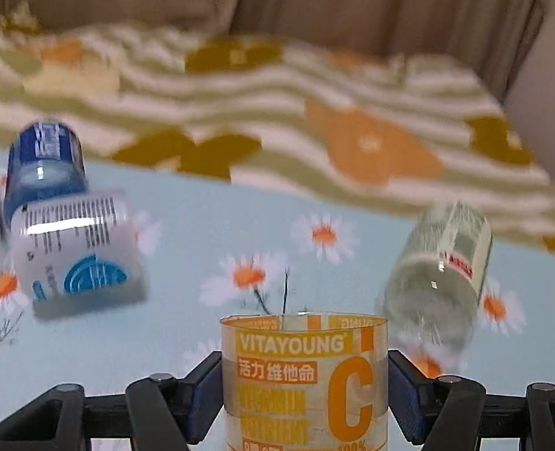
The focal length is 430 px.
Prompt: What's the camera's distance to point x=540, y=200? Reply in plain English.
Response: 70.3cm.

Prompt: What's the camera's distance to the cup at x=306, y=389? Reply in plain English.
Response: 11.3cm.

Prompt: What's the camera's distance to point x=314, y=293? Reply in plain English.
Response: 28.1cm.

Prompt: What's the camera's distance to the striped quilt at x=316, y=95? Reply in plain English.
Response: 86.3cm.

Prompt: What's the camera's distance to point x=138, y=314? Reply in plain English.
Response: 24.7cm.

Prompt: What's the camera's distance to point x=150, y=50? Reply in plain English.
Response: 102.6cm.

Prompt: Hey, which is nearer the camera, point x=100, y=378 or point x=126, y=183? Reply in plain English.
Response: Point x=100, y=378 is nearer the lens.

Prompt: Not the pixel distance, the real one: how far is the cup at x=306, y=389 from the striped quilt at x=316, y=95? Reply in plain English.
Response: Straight line: 81.7cm.

